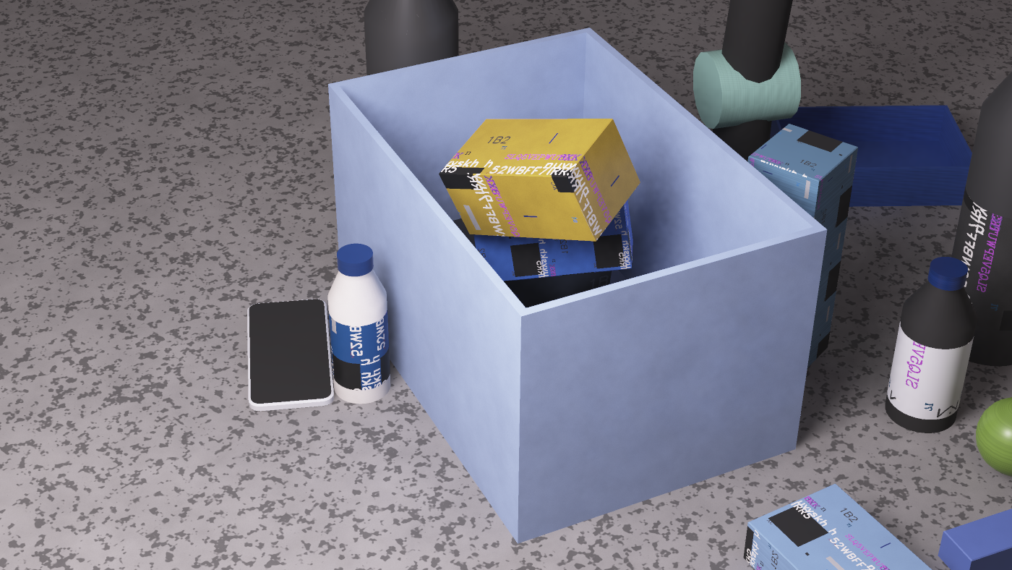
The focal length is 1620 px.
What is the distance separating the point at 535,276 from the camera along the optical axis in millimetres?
1390

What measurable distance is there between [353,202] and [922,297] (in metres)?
0.497

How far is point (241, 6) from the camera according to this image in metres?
2.047

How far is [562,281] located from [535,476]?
0.301 metres

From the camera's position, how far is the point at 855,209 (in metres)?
1.668

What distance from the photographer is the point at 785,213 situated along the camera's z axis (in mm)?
1269

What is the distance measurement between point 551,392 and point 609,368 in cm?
4.8

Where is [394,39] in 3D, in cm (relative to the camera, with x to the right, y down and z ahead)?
(-10.2, -22.4, 147.9)

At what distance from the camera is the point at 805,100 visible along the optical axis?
1.856m

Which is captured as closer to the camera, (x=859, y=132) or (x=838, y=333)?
(x=838, y=333)

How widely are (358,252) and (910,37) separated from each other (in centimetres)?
93.5

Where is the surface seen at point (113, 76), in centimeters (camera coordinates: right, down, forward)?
(-45.8, -24.3, 189.3)

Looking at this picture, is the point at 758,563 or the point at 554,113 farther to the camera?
the point at 554,113

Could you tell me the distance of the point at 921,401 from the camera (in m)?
1.361

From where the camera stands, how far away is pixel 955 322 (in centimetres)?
131.8

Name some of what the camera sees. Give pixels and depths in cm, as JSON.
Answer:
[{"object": "bottle", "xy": [358, 328], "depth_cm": 135.9}, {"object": "box", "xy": [541, 178], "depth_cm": 126.5}]

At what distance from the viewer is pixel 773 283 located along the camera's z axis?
1.239 meters
